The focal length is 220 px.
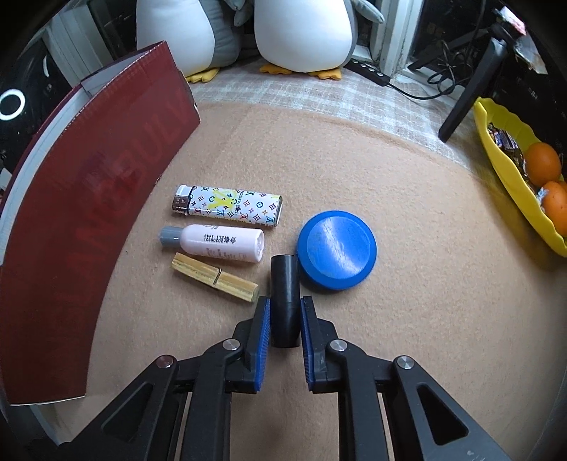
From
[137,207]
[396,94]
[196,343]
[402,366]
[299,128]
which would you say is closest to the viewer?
[402,366]

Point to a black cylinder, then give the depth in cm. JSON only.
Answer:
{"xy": [284, 284], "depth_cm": 11.7}

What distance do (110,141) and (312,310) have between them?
168 millimetres

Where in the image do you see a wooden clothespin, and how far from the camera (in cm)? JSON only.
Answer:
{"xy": [214, 277], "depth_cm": 12.5}

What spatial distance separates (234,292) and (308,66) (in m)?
0.253

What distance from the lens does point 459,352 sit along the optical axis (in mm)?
109

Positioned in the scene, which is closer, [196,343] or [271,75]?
[196,343]

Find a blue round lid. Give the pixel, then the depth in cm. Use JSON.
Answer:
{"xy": [337, 250], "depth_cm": 12.4}

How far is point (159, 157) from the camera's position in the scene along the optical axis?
155mm

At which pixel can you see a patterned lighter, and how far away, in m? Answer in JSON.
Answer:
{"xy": [229, 206], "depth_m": 0.141}

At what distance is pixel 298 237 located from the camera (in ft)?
0.467

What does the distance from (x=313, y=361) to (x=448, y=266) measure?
129 millimetres

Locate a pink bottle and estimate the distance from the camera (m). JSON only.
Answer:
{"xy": [216, 243], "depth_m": 0.124}

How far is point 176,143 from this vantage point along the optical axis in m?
0.168

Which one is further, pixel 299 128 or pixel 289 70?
pixel 289 70

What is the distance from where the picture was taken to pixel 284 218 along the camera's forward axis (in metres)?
0.147

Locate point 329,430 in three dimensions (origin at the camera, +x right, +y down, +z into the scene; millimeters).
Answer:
(29, 118, 101)

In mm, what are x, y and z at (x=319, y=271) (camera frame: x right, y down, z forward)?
(19, 14, 121)

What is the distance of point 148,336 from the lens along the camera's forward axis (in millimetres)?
125

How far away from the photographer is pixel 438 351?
112mm

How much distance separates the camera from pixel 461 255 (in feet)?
0.431

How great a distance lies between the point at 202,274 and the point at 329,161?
0.125m
